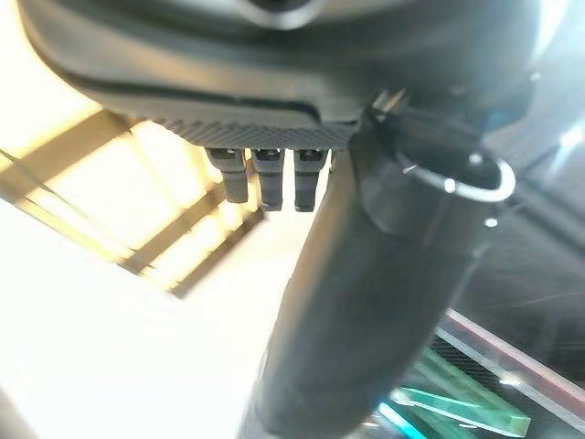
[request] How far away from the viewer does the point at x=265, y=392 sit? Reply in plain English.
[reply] The camera is 87 mm from the point at x=265, y=392.
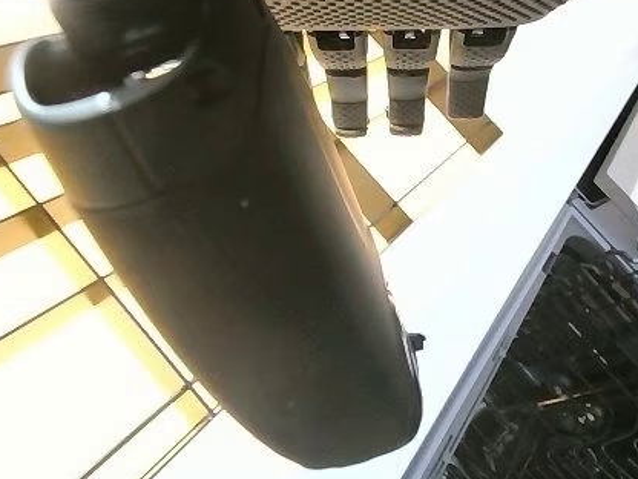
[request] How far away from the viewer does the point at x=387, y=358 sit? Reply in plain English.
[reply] The camera is 78 mm from the point at x=387, y=358.
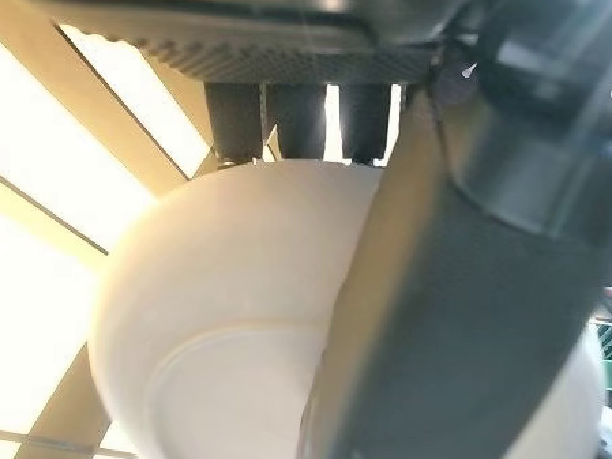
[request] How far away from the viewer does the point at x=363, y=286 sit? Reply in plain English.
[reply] The camera is 73 mm from the point at x=363, y=286.
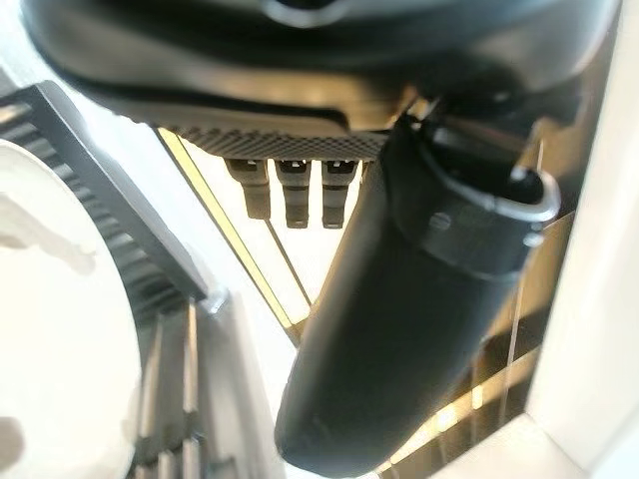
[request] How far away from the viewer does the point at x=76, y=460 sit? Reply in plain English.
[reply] The camera is 174 mm from the point at x=76, y=460.
